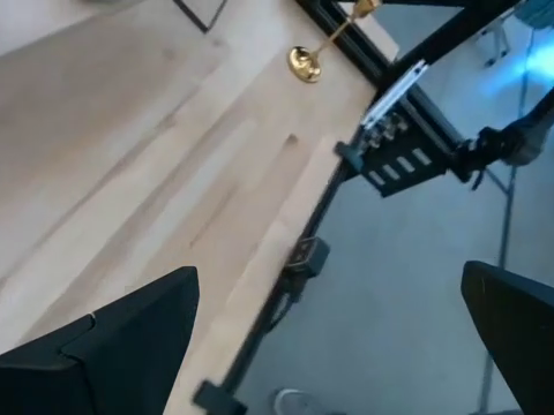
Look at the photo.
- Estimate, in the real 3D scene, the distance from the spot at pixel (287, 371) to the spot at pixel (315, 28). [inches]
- 45.4 inches or so.
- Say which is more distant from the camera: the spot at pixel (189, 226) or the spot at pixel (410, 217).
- The spot at pixel (410, 217) lies farther out.
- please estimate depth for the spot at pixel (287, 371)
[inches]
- About 53.6 inches from the camera.
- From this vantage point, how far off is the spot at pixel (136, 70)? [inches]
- 18.3 inches.
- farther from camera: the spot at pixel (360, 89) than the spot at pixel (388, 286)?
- no
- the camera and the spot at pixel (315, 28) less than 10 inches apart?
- no
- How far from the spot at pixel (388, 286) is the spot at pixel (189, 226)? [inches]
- Around 60.0 inches, point to point.
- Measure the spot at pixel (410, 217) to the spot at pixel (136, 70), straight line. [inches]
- Approximately 71.8 inches.
